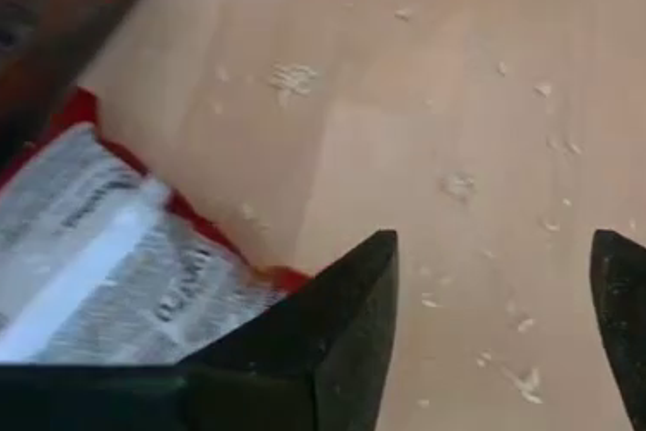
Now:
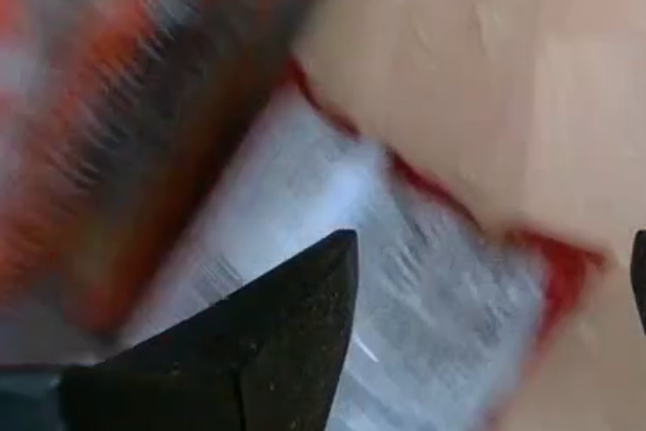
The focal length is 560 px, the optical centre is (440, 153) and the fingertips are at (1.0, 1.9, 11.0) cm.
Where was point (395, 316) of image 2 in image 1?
[154, 345]
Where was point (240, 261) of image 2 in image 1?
out of view
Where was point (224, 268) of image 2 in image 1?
out of view
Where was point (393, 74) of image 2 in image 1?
[188, 111]
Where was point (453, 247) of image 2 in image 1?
[222, 283]
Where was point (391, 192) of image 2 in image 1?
[170, 229]
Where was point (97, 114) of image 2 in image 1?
out of view
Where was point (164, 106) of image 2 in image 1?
out of view
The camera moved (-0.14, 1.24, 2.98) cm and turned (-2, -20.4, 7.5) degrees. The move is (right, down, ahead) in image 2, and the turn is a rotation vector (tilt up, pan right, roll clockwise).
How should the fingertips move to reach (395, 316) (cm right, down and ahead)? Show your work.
In image 1: (154, 345)
Lens distortion: small, but the point shifts too little to triangulate reliably
Estimated depth ≈ 14.1 cm
Right of the camera = (x - centre x) * depth / focal length = (395 - 440) * 14.1 / 560 = -1.1 cm
Down from the camera = (y - centre y) * depth / focal length = (316 - 153) * 14.1 / 560 = 4.1 cm
Offset = (right, down, depth) - fingertips = (-1.1, 4.1, 14.1) - (1.0, 1.9, 11.0) = (-2.1, 2.2, 3.1) cm
Between the fingers? no
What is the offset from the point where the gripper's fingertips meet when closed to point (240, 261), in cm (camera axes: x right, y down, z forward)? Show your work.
In image 1: out of view, so can't triangulate
Estimated depth ≈ 16.6 cm
Right of the camera = (x - centre x) * depth / focal length = (240 - 440) * 16.6 / 560 = -5.9 cm
Down from the camera = (y - centre y) * depth / focal length = (261 - 153) * 16.6 / 560 = 3.2 cm
Offset = (right, down, depth) - fingertips = (-5.9, 3.2, 16.6) - (1.0, 1.9, 11.0) = (-6.9, 1.3, 5.6) cm
Between the fingers? no
